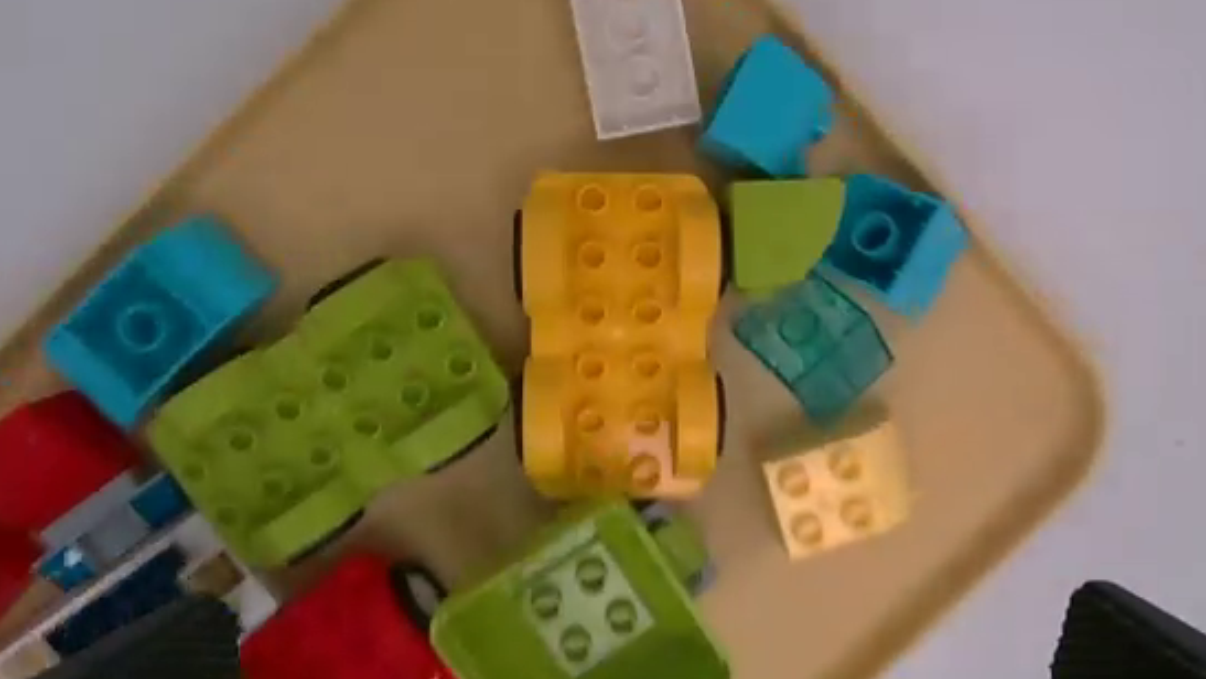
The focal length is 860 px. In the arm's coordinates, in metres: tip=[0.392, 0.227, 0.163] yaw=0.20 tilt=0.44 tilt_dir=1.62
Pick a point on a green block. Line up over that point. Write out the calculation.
Green block: at (587, 636)
Going straight down, the gripper lands at: (613, 427)
Offset right in the picture ≈ -0.009 m
Offset up in the picture ≈ -0.063 m
Picture right, in the arm's axes = (cos(yaw), sin(yaw)) = (cos(0.20), sin(0.20)) = (0.980, 0.199)
Picture up, in the arm's axes = (-sin(yaw), cos(yaw)) = (-0.199, 0.980)
Move = offset right × picture right + offset up × picture up = -0.009 × (0.980, 0.199) + (-0.063) × (-0.199, 0.980) = (0.004, -0.064) m
New position = tip + move = (0.392, 0.227) + (0.004, -0.064) = (0.396, 0.163) m
Distance to move = √(0.004² + (-0.064)²) = 0.064 m
Lined up before the move (within 0.02 m)? 0.064 ≥ 0.02, so no
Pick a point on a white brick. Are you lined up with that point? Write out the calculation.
White brick: at (633, 18)
Going straight down, the gripper lands at: (613, 427)
Offset right in the picture ≈ 0.007 m
Offset up in the picture ≈ 0.122 m
Picture right, in the arm's axes = (cos(yaw), sin(yaw)) = (cos(0.20), sin(0.20)) = (0.980, 0.199)
Picture up, in the arm's axes = (-sin(yaw), cos(yaw)) = (-0.199, 0.980)
Move = offset right × picture right + offset up × picture up = 0.007 × (0.980, 0.199) + 0.122 × (-0.199, 0.980) = (-0.017, 0.121) m
New position = tip + move = (0.392, 0.227) + (-0.017, 0.121) = (0.375, 0.348) m
Distance to move = √((-0.017)² + 0.121²) = 0.122 m
Lined up (within 0.02 m)? 0.122 ≥ 0.02, so no
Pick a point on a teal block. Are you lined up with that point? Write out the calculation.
Teal block: at (159, 318)
Going straight down, the gripper lands at: (613, 427)
Offset right in the picture ≈ -0.129 m
Offset up in the picture ≈ 0.033 m
Picture right, in the arm's axes = (cos(yaw), sin(yaw)) = (cos(0.20), sin(0.20)) = (0.980, 0.199)
Picture up, in the arm's axes = (-sin(yaw), cos(yaw)) = (-0.199, 0.980)
Move = offset right × picture right + offset up × picture up = -0.129 × (0.980, 0.199) + 0.033 × (-0.199, 0.980) = (-0.133, 0.007) m
New position = tip + move = (0.392, 0.227) + (-0.133, 0.007) = (0.259, 0.234) m
Distance to move = √((-0.133)² + 0.007²) = 0.133 m
Lined up (within 0.02 m)? 0.133 ≥ 0.02, so no
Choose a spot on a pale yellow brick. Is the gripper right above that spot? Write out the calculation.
Pale yellow brick: at (838, 488)
Going straight down, the gripper lands at: (613, 427)
Offset right in the picture ≈ 0.070 m
Offset up in the picture ≈ -0.021 m
Picture right, in the arm's axes = (cos(yaw), sin(yaw)) = (cos(0.20), sin(0.20)) = (0.980, 0.199)
Picture up, in the arm's axes = (-sin(yaw), cos(yaw)) = (-0.199, 0.980)
Move = offset right × picture right + offset up × picture up = 0.070 × (0.980, 0.199) + (-0.021) × (-0.199, 0.980) = (0.073, -0.007) m
New position = tip + move = (0.392, 0.227) + (0.073, -0.007) = (0.465, 0.220) m
Distance to move = √(0.073² + (-0.007)²) = 0.073 m
Lined up (within 0.02 m)? 0.073 ≥ 0.02, so no
